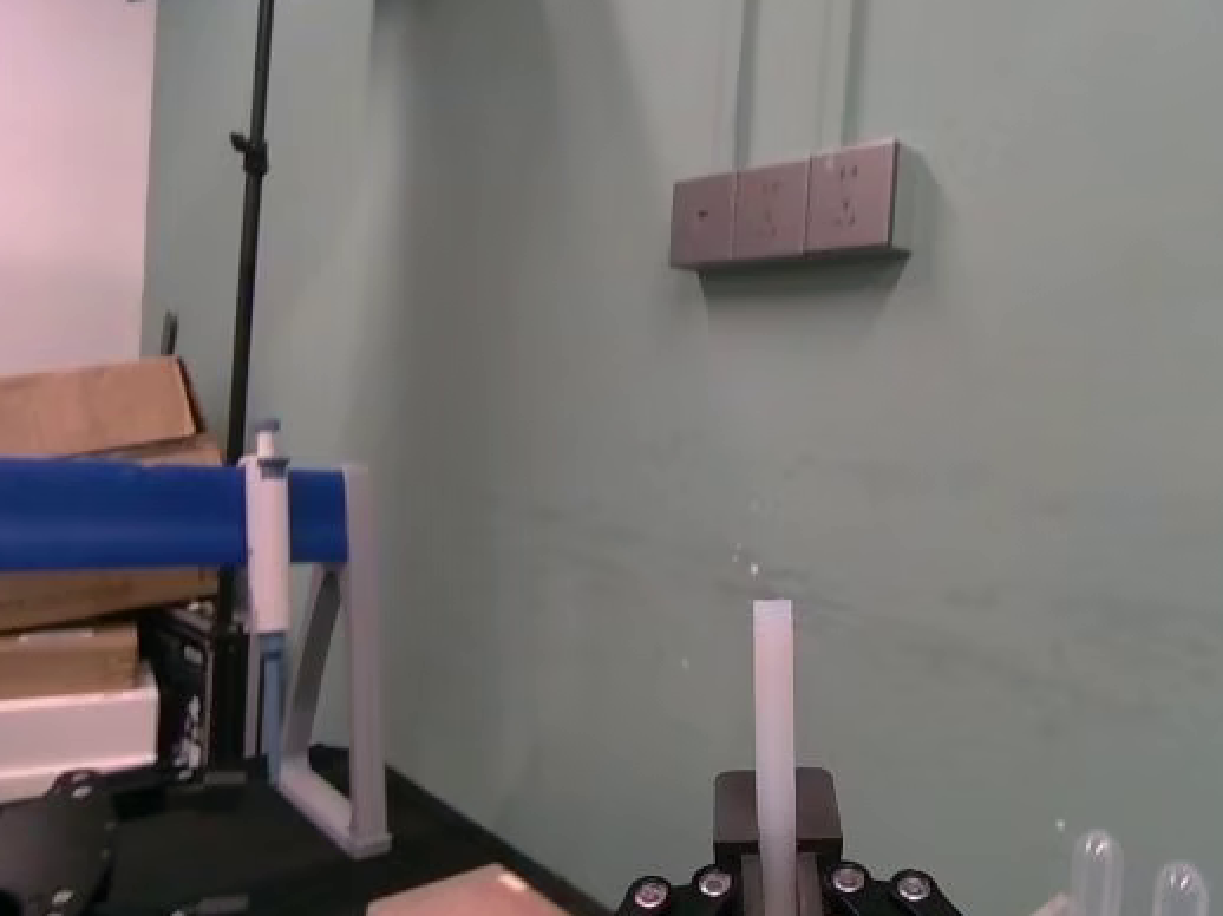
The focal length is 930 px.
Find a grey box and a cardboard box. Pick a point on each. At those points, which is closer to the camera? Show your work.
Grey box: pixel (704, 199), depth ≈ 91.3 cm
Cardboard box: pixel (50, 662), depth ≈ 155.8 cm
Compare the depths: 91.3 < 155.8
Answer: grey box
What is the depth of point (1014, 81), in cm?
72.7
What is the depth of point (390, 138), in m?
1.452
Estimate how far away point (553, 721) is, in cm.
112.4
